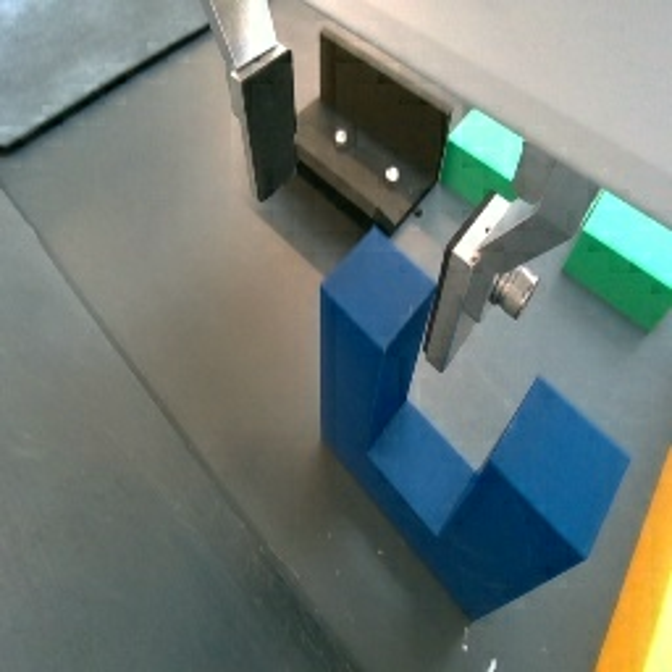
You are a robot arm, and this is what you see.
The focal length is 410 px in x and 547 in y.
Q: Estimate how far from the lens the fixture at (381, 145) is. (Unit: inches) Number only.
A: 12.8
Q: What depth would a depth sensor at the camera report for the surface at (447, 500), in inches? Number only.
A: 7.0
Q: What depth does the camera see the surface at (292, 408) at, in inches? Number only.
A: 9.3
Q: Is the surface at (429, 547) farther from the camera than the surface at (279, 56), or is it the other way around?
A: surface at (429, 547)
